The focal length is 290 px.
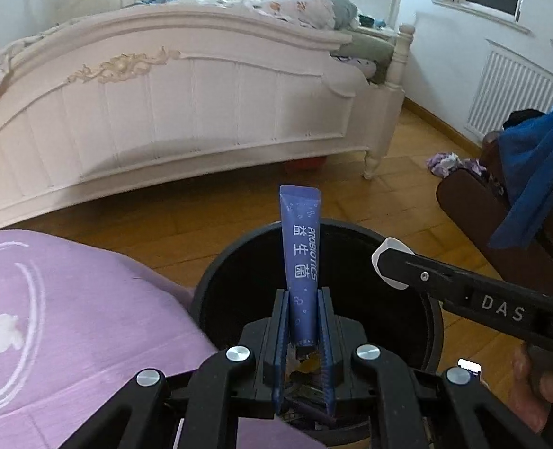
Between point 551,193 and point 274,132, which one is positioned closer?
point 551,193

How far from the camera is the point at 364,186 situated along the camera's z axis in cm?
124.6

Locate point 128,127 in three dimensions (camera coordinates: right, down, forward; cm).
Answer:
(-44.7, -28.7, 76.0)

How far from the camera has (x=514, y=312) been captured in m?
0.09

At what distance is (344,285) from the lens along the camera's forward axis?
0.45m

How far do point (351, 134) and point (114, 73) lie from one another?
0.88 m

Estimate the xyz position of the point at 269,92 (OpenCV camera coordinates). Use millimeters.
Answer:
(-29, -416, 857)

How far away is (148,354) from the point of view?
14.4 cm

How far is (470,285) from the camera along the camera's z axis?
0.11 m

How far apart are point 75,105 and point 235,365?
2.882 feet

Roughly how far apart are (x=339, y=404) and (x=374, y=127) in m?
1.19

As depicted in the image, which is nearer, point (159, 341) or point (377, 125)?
point (159, 341)

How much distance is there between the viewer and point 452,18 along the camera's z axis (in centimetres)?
135.9

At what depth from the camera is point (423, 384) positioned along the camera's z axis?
0.07 m

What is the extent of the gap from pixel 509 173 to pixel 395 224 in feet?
1.61

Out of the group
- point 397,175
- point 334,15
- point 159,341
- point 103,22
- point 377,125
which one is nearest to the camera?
point 159,341

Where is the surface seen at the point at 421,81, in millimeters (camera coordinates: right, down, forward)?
(1093, -1118, 1852)

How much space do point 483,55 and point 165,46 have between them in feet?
5.82

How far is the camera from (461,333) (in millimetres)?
725

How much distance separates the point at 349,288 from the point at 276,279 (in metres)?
0.12

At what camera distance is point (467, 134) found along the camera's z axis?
1.58m

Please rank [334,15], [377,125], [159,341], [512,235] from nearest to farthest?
1. [159,341]
2. [512,235]
3. [334,15]
4. [377,125]

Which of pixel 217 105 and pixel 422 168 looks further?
pixel 422 168
